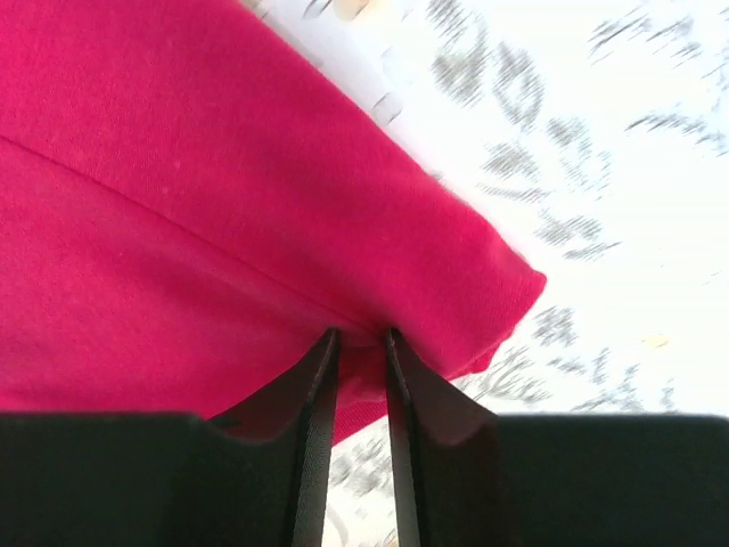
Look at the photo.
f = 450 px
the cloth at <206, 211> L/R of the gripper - left
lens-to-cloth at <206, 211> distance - 13 centimetres
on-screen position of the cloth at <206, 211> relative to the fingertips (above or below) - above
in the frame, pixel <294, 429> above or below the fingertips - below
